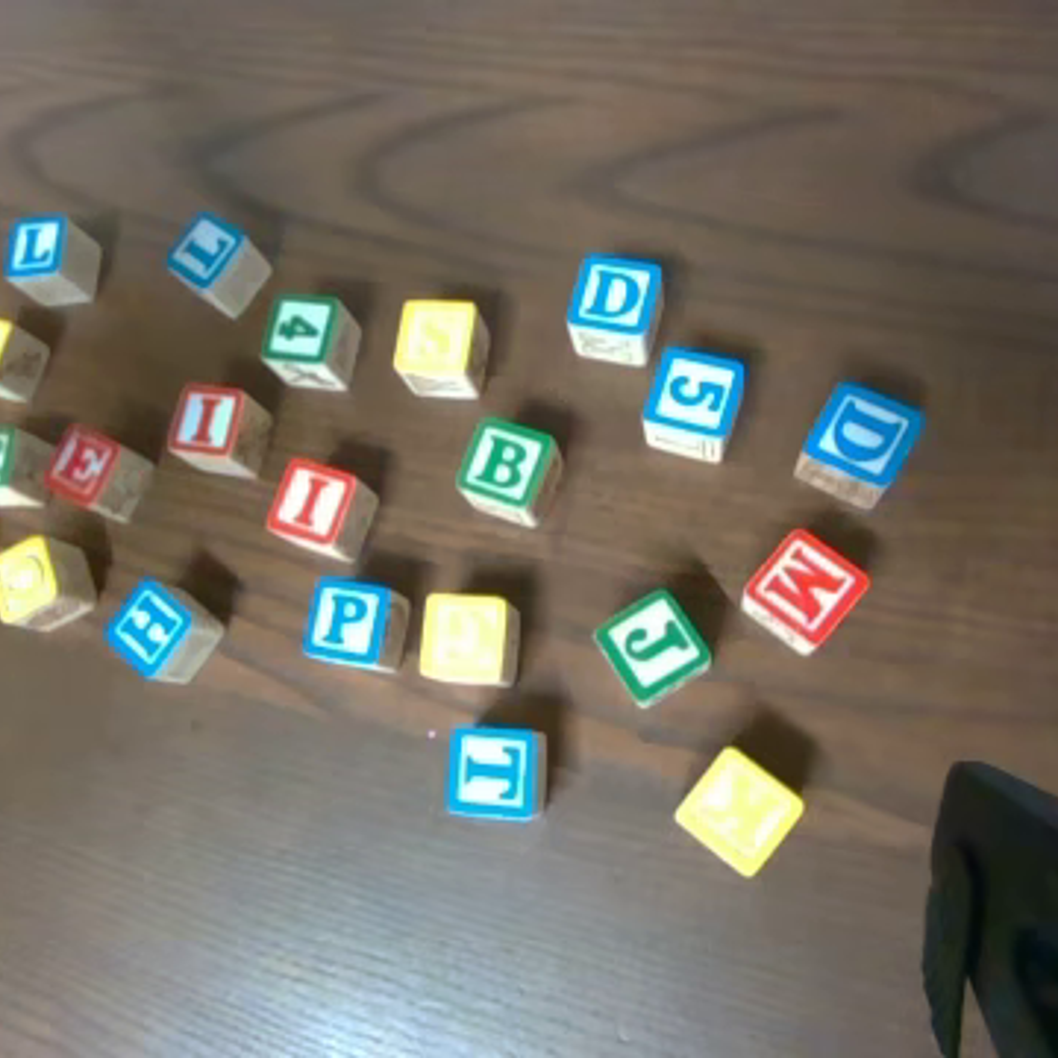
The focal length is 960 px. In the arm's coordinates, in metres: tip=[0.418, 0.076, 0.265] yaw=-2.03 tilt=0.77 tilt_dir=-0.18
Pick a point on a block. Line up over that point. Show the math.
Block: pixel (859, 442)
Spot straight below the gripper: (610, 836)
Gap right in the image ≈ 0.094 m
Gap up in the image ≈ 0.129 m
Image right, in the arm's axes = (cos(yaw), sin(yaw)) = (cos(-2.03), sin(-2.03)) = (-0.443, -0.896)
Image up, in the arm's axes = (-sin(yaw), cos(yaw)) = (0.896, -0.443)
Move = gap right × image right + gap up × image up = 0.094 × (-0.443, -0.896) + 0.129 × (0.896, -0.443) = (0.074, -0.141) m
New position = tip + move = (0.418, 0.076) + (0.074, -0.141) = (0.492, -0.065) m
Length of the move = √(0.074² + (-0.141)²) = 0.159 m
Already lined up (within 0.02 m)? 0.159 ≥ 0.02, so no
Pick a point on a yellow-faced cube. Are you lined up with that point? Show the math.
Yellow-faced cube: pixel (468, 630)
Spot straight below the gripper: (610, 836)
Gap right in the image ≈ -0.044 m
Gap up in the image ≈ 0.072 m
Image right, in the arm's axes = (cos(yaw), sin(yaw)) = (cos(-2.03), sin(-2.03)) = (-0.443, -0.896)
Image up, in the arm's axes = (-sin(yaw), cos(yaw)) = (0.896, -0.443)
Move = gap right × image right + gap up × image up = -0.044 × (-0.443, -0.896) + 0.072 × (0.896, -0.443) = (0.084, 0.008) m
New position = tip + move = (0.418, 0.076) + (0.084, 0.008) = (0.502, 0.084) m
Length of the move = √(0.084² + 0.008²) = 0.084 m
Lined up (within 0.02 m)? 0.084 ≥ 0.02, so no
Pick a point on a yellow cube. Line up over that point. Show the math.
Yellow cube: pixel (742, 809)
Spot straight below the gripper: (610, 836)
Gap right in the image ≈ 0.045 m
Gap up in the image ≈ 0.009 m
Image right, in the arm's axes = (cos(yaw), sin(yaw)) = (cos(-2.03), sin(-2.03)) = (-0.443, -0.896)
Image up, in the arm's axes = (-sin(yaw), cos(yaw)) = (0.896, -0.443)
Move = gap right × image right + gap up × image up = 0.045 × (-0.443, -0.896) + 0.009 × (0.896, -0.443) = (-0.012, -0.044) m
New position = tip + move = (0.418, 0.076) + (-0.012, -0.044) = (0.406, 0.032) m
Length of the move = √((-0.012)² + (-0.044)²) = 0.046 m
Already lined up (within 0.02 m)? 0.046 ≥ 0.02, so no
